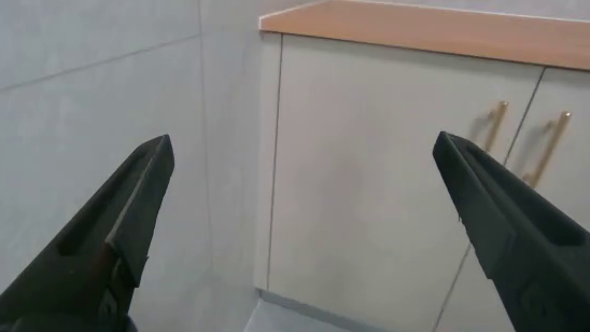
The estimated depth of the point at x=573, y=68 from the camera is 49.8 centimetres.
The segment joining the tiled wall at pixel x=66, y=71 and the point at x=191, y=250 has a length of 32.1 centimetres.
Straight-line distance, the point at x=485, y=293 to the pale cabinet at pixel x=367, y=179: 33.5 centimetres.
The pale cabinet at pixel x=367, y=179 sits 65.4 centimetres from the camera.
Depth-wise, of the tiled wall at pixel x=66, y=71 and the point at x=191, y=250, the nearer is the tiled wall at pixel x=66, y=71.
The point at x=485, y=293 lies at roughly 70.7 centimetres from the camera.
